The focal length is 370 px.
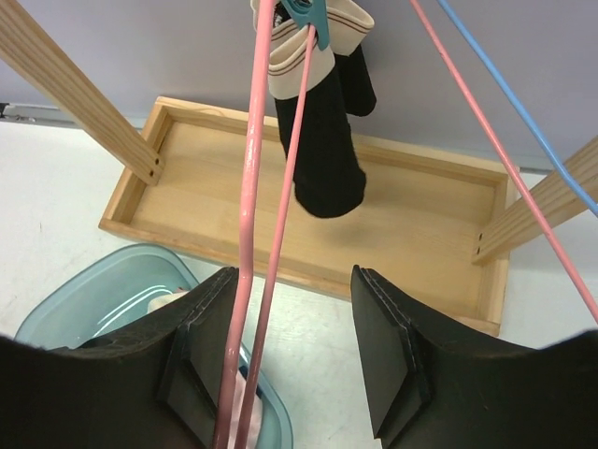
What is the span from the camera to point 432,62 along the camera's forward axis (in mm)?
430

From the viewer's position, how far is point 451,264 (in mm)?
521

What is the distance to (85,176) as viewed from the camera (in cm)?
63.0

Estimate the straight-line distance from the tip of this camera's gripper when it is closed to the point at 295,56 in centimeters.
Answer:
17.6

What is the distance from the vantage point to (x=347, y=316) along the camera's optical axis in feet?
1.70

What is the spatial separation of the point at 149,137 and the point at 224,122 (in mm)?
123

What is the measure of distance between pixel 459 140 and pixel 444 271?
0.20 m

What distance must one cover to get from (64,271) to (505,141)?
28.08 inches

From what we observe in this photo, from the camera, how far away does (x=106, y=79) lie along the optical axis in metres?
0.58

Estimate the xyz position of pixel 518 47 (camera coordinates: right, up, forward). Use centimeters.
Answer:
(23.8, 18.9, 39.1)

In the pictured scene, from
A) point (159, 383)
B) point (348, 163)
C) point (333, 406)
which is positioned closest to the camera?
point (159, 383)

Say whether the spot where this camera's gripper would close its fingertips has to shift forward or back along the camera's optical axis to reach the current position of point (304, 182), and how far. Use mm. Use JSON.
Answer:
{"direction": "forward", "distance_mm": 194}

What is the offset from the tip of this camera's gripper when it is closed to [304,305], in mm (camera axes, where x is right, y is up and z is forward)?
(13, -99, 379)

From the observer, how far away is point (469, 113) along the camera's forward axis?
50.1cm

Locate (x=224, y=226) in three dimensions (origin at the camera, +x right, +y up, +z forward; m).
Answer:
(-0.112, -0.006, 0.572)

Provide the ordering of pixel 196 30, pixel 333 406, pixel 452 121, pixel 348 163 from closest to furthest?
1. pixel 348 163
2. pixel 196 30
3. pixel 333 406
4. pixel 452 121

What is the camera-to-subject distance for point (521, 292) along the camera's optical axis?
1.656 feet

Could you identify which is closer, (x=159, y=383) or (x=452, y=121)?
(x=159, y=383)

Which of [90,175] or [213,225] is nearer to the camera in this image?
[213,225]

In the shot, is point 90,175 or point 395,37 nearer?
point 395,37

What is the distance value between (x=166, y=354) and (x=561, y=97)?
54.7cm

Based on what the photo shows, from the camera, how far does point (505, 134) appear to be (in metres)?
0.54

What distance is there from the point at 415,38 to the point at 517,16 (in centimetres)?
9.7

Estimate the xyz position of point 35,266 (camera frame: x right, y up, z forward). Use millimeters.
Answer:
(-422, -69, 588)

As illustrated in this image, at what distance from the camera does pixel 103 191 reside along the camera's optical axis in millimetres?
618

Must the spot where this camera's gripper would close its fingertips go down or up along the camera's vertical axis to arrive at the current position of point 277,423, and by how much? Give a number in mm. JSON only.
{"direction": "down", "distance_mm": 212}

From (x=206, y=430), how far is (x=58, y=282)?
596 mm
